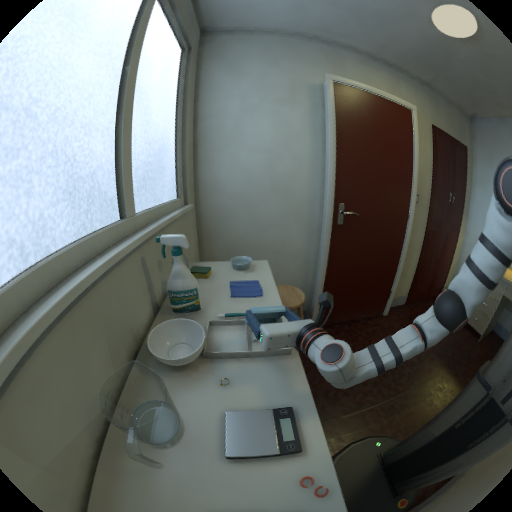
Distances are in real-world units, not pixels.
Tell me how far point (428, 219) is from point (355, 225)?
1027mm

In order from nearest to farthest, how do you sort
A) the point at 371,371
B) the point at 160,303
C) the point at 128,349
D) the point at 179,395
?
the point at 371,371 < the point at 179,395 < the point at 128,349 < the point at 160,303

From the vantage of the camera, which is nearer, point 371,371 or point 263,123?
point 371,371

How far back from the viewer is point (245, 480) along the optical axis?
0.181m

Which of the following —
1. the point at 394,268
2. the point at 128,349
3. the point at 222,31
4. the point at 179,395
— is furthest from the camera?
the point at 394,268

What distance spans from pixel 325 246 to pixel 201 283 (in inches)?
36.92

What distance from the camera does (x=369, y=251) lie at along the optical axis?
4.758ft

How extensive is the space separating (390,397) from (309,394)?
115.2 cm

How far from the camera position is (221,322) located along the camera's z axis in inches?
22.46

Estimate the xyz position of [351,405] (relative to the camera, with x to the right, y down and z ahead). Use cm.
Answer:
(60.2, 94.2, 91.6)

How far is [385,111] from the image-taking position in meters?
1.030

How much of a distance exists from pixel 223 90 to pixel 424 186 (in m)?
1.935

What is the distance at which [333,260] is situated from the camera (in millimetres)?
1449

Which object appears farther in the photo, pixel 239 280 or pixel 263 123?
pixel 263 123

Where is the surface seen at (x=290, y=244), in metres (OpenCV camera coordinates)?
(0.258, -0.086, 1.486)

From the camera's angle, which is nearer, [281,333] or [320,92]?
[281,333]

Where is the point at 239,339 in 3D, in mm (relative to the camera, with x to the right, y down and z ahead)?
(-46, 231, 523)

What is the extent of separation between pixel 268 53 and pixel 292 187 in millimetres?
1084

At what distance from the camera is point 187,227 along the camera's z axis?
3.709 feet

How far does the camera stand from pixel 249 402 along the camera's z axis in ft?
1.129

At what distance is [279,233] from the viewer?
1448 millimetres

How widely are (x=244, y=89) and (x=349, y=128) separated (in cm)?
77.1

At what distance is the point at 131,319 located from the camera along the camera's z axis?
1.514 feet
